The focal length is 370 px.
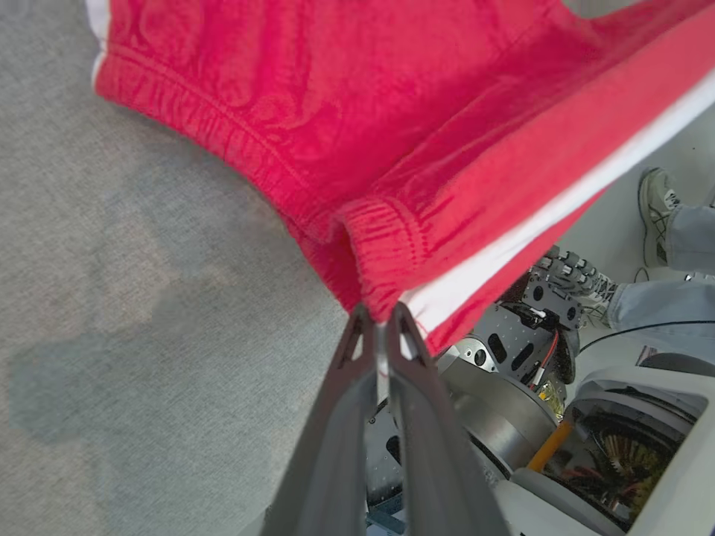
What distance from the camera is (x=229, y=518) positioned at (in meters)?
0.20

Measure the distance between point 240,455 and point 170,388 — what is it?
0.06 meters

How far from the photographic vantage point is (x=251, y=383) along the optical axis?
0.20m

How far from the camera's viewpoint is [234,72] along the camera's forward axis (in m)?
0.16

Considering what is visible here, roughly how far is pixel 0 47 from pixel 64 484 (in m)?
0.18

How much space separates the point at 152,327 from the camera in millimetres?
170

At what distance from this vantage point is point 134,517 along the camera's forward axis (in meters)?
0.18

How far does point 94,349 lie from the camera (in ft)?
0.53

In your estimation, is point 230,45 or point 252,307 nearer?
point 230,45

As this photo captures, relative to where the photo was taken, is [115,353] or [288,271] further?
[288,271]

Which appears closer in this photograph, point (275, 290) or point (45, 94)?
point (45, 94)

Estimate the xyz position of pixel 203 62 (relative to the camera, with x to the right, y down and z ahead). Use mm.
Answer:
(-61, -82, 152)

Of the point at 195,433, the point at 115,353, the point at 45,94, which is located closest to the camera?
the point at 45,94

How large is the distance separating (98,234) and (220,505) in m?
0.15

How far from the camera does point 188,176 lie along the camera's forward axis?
16.8 centimetres

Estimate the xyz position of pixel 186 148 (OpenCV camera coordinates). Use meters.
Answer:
(-0.074, -0.052, 0.167)

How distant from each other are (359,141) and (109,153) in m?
0.10

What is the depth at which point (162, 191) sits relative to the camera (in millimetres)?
165

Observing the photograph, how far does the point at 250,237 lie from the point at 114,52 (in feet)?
0.28

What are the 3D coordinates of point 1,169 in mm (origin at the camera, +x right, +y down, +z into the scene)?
(-131, -36, 141)

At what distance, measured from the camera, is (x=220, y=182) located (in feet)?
0.57

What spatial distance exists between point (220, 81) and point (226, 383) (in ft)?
0.46

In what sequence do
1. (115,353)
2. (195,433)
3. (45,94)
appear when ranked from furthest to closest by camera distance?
(195,433) → (115,353) → (45,94)
